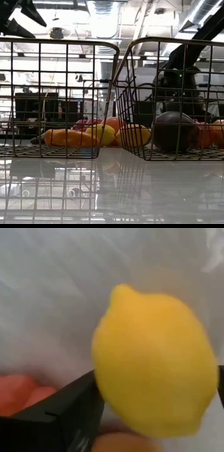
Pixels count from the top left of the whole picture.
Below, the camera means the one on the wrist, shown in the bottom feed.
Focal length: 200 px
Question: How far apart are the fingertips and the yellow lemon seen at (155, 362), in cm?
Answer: 2.5 centimeters away.

